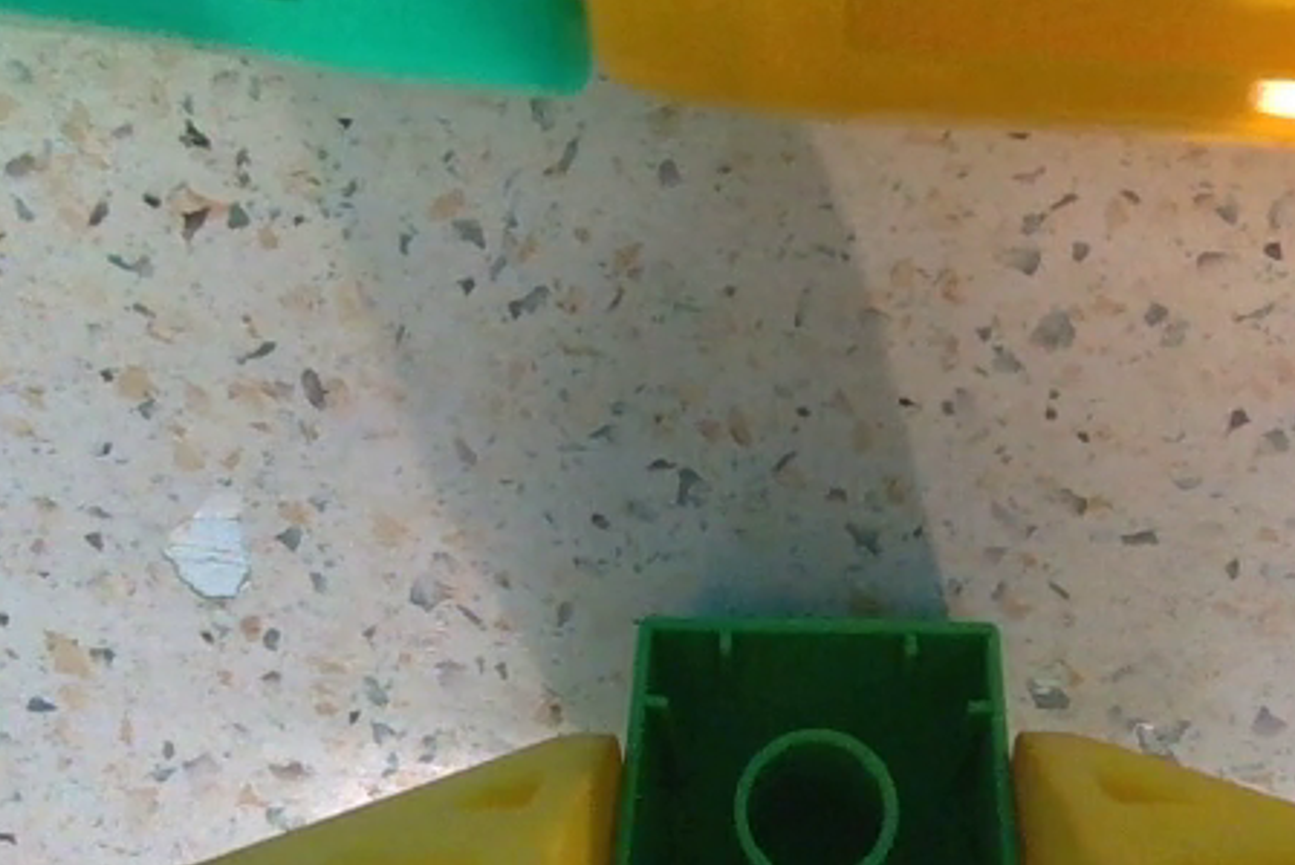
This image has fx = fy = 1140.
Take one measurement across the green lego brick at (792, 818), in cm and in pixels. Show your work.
True size ≈ 3.0 cm
Edges: (621, 812), (1014, 827)
Apparent size = sqrt((1014 - 621)^2 + (827 - 812)^2) = 393 px
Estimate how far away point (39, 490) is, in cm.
10.8
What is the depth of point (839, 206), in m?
0.102
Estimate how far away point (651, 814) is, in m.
0.092
